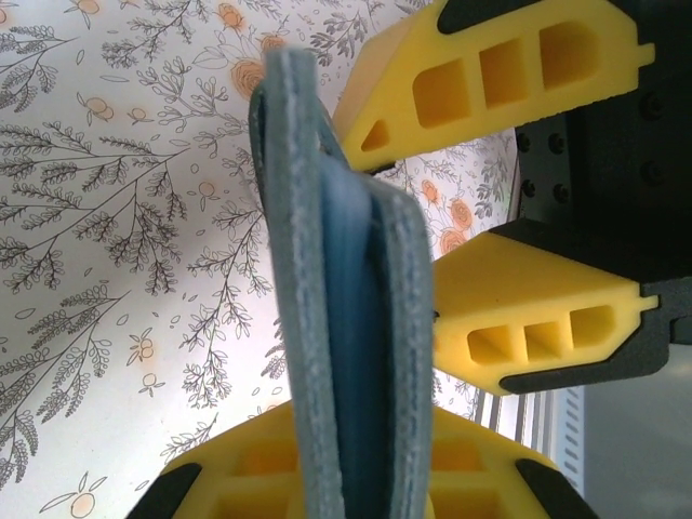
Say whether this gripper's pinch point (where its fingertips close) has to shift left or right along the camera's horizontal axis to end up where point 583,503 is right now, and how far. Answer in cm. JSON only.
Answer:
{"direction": "right", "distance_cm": 2.8}

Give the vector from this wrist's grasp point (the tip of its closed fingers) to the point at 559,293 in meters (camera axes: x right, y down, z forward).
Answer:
(0.046, -0.027, 0.001)

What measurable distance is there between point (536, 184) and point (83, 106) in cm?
22.3

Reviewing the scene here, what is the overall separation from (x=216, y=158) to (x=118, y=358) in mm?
126

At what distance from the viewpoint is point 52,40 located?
8.67 inches

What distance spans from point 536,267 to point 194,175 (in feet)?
0.649

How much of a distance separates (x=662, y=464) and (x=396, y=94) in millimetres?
486

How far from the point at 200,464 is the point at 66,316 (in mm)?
159

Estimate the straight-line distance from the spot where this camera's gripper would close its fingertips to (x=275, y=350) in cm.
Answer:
14.8

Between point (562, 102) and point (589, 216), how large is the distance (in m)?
0.061

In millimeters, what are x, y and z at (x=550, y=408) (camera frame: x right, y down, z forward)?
(171, 126, 356)

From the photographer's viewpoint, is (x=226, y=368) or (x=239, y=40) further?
(x=239, y=40)

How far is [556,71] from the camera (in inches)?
3.18

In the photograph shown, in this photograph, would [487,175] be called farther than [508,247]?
Yes

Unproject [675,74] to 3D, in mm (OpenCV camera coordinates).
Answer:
(61, -35, 79)

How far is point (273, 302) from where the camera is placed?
24.4cm

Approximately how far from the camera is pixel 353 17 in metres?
0.384

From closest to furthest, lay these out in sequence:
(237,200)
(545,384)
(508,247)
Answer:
1. (545,384)
2. (508,247)
3. (237,200)

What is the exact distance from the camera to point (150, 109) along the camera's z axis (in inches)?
9.44

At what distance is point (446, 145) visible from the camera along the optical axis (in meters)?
0.083

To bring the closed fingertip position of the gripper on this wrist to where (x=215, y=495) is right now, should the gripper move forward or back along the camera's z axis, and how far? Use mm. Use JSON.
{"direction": "back", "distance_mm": 38}

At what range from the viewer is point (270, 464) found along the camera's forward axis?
0.072 metres

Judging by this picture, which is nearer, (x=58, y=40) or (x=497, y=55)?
(x=497, y=55)

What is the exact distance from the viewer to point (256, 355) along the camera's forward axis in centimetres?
22.8

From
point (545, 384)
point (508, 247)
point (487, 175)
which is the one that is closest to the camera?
point (545, 384)

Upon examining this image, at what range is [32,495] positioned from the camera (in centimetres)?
15.9

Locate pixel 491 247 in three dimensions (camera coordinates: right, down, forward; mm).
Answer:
(44, -4, 129)
